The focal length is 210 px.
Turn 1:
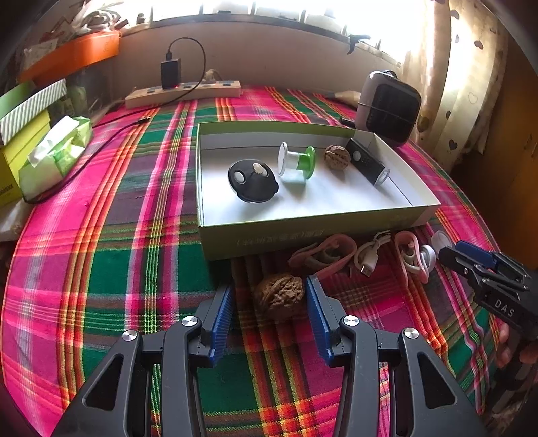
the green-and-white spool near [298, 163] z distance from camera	19.0 cm.
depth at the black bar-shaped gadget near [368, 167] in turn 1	21.9 cm.
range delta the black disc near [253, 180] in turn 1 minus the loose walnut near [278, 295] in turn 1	5.3 cm.
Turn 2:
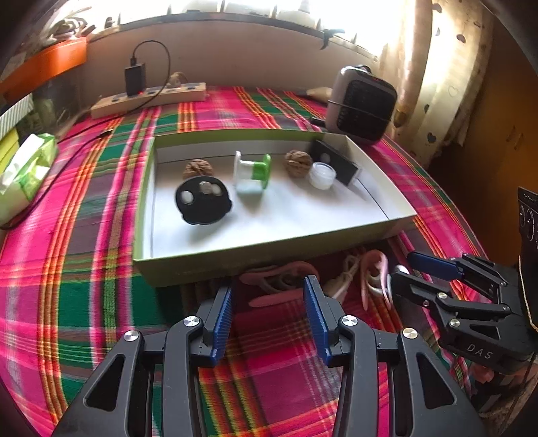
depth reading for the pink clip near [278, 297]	12.7 cm.
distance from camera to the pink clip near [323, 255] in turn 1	13.7 cm.
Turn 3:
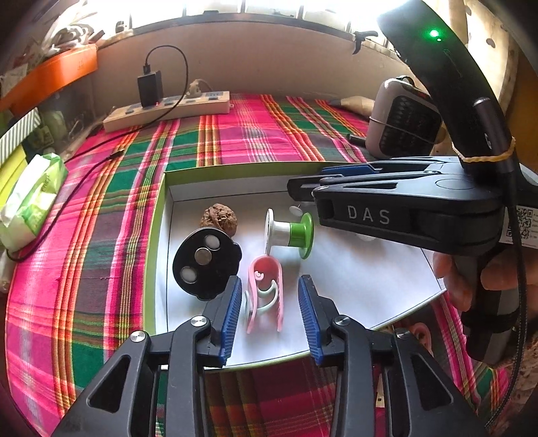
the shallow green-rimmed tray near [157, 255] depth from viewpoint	11.9 cm.
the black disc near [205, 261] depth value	11.7 cm.
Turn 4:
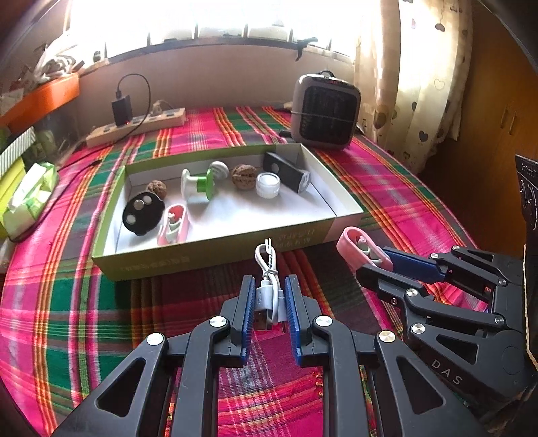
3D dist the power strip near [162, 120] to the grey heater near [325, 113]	32.7 cm.
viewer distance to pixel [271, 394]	10.4 cm.
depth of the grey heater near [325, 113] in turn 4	29.4 cm.
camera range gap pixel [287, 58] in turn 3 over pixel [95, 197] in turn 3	20.3 cm.
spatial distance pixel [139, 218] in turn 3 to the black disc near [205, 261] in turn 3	9.8 cm.
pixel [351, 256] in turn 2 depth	15.6 cm.
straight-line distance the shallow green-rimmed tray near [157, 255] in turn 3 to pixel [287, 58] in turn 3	51.2 cm.
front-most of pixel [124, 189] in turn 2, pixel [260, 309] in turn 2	Pixel [260, 309] in turn 2.
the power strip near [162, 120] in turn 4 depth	35.8 cm.
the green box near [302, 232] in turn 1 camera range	13.5 cm.
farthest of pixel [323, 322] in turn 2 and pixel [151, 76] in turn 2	Pixel [151, 76] in turn 2.
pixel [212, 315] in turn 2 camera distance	8.2 cm.
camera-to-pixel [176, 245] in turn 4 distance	13.3 cm.
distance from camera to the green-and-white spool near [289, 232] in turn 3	13.7 cm.
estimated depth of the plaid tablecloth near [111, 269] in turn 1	11.6 cm.
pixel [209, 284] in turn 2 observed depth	13.1 cm.
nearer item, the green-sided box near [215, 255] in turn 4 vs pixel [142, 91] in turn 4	The green-sided box near [215, 255] in turn 4.
